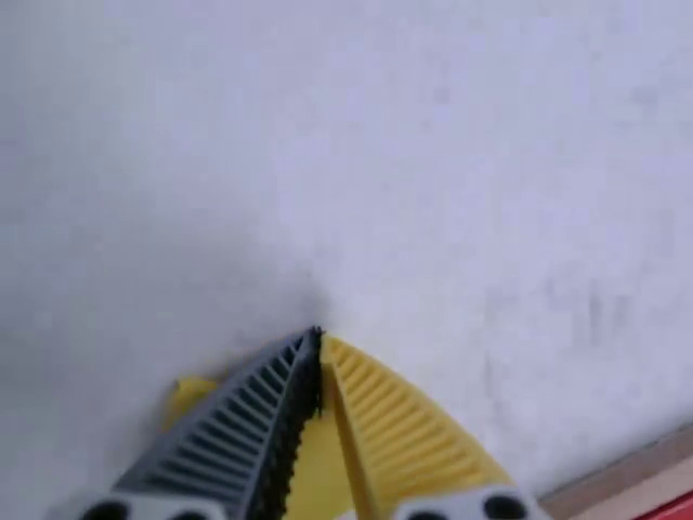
Give me the range from the camera to the spot at pixel (142, 230). Answer in a sentence. The spot at pixel (142, 230) appears at a camera distance of 4.3 inches.
So how far away from us is the spot at pixel (397, 137) in this picture? Answer in a sentence. Along the camera's viewing axis, the spot at pixel (397, 137) is 4.3 inches out.
Which of the two, the spot at pixel (227, 139) or the spot at pixel (441, 503), is further from the camera? Answer in a sentence. Of the spot at pixel (227, 139) and the spot at pixel (441, 503), the more distant from the viewpoint is the spot at pixel (227, 139).
Camera-to-spot at pixel (364, 366) range? Answer in a sentence. Seen from the camera, the spot at pixel (364, 366) lies at a depth of 4.3 inches.
How far is the spot at pixel (466, 48) from where the picture was taken? Answer in a sentence. The spot at pixel (466, 48) has a depth from the camera of 4.2 inches.
